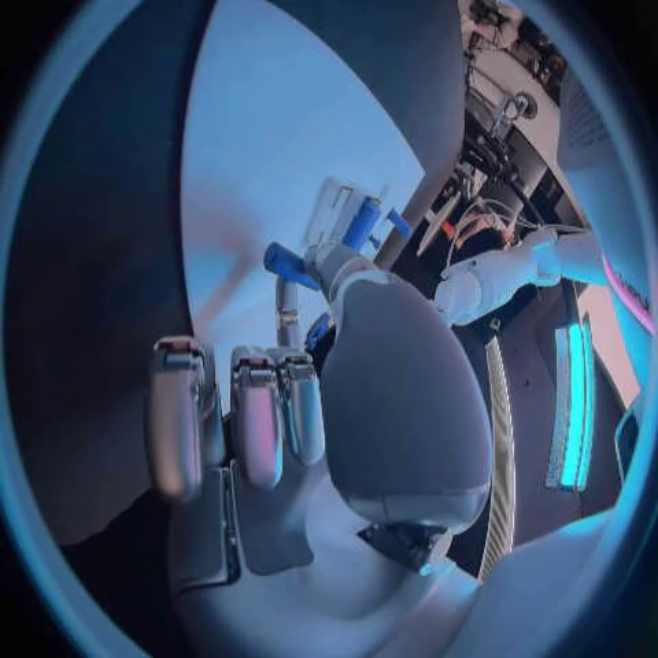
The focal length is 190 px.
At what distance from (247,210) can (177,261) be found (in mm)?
49

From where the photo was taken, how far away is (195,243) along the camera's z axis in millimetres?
86

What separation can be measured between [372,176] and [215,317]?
0.191m

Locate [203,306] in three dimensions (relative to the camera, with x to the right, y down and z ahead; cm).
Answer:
(-9.0, -1.3, 12.0)

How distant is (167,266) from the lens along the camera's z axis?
82mm

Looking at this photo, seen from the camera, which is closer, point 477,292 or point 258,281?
point 258,281

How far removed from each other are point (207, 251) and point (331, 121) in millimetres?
106

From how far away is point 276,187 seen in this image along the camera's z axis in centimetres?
10.4

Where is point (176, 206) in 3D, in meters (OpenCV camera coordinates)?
(-0.074, -0.049, 0.067)

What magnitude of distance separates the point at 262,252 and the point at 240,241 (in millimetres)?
25

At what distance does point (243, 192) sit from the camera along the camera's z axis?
3.53 inches

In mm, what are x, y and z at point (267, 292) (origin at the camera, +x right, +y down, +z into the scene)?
(-54, -28, 173)

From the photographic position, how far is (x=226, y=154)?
0.068 metres

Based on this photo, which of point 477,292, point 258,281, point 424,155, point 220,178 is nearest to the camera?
point 220,178

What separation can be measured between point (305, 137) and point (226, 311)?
0.402 feet

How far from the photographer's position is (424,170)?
0.268 meters

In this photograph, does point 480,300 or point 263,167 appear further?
point 480,300

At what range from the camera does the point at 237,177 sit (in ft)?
0.265

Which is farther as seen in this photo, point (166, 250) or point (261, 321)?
point (261, 321)

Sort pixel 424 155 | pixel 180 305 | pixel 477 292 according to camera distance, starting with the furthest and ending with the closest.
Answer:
1. pixel 477 292
2. pixel 424 155
3. pixel 180 305

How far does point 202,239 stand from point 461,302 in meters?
0.440

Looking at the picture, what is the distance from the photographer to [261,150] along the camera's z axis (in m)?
0.079

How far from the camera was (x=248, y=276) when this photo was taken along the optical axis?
13.9cm
